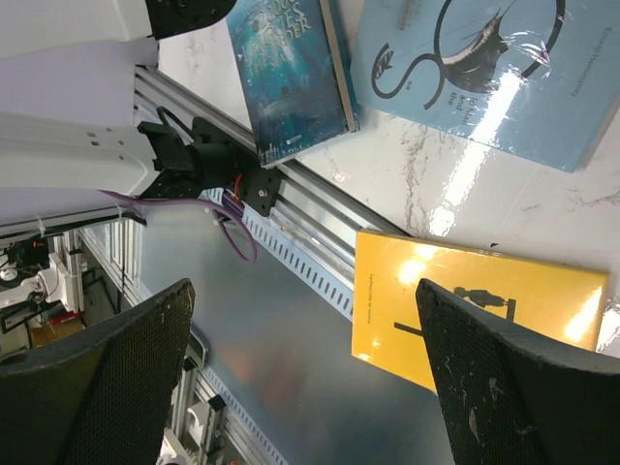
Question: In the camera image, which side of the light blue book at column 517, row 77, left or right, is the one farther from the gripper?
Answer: Right.

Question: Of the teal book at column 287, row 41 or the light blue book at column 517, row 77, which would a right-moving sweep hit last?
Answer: The light blue book.

